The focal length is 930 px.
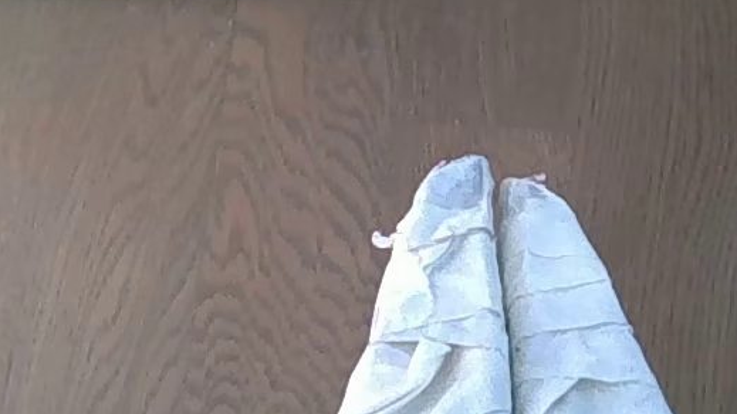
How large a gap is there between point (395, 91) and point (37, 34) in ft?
0.909

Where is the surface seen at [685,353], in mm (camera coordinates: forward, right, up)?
(632, 218, -102)

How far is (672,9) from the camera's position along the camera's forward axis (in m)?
0.695

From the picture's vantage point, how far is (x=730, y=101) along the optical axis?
0.675 m

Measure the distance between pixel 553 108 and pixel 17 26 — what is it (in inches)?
16.16

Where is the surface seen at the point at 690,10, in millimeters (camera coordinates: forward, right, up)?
(694, 241, 147)

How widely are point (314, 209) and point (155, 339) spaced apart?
0.475ft

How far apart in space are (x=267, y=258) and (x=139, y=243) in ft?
0.307

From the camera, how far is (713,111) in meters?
0.674

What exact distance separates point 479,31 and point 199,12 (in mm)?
213

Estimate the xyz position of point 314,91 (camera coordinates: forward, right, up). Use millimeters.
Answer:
(697, -40, 85)

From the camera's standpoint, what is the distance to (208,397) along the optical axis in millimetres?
645

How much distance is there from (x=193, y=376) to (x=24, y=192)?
0.187m

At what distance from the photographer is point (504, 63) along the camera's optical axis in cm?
69.3

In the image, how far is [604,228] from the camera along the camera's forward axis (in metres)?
0.654

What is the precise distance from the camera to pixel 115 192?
686 millimetres

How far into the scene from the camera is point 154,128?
0.697 metres

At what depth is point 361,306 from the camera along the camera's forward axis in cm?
64.9
